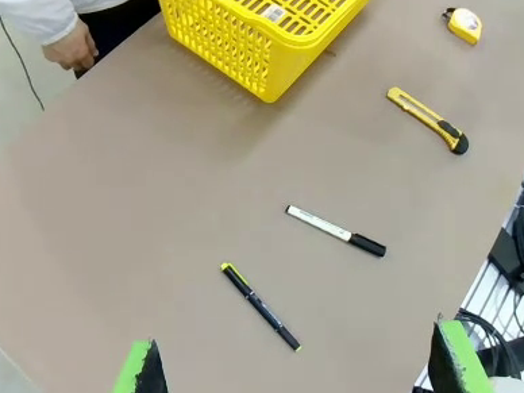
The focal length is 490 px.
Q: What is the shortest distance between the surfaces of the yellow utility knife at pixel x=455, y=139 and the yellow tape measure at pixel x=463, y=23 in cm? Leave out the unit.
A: 18.0
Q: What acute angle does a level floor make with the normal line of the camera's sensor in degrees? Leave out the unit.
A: 68
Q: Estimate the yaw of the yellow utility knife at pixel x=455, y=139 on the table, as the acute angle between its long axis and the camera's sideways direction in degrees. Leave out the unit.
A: 41
